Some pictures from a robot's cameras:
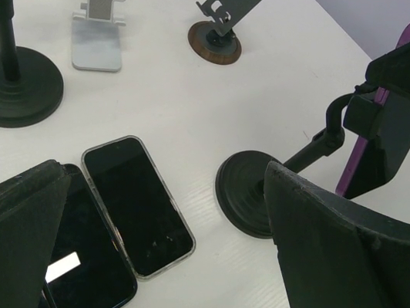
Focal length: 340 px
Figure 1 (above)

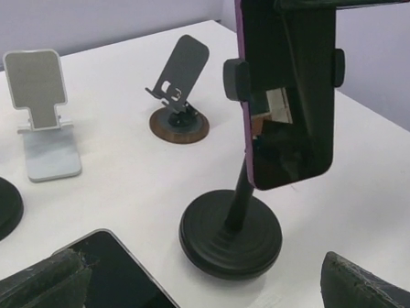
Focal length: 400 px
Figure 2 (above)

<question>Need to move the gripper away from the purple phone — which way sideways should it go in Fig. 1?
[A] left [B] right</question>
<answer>[A] left</answer>
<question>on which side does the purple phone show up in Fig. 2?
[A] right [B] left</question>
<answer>[A] right</answer>
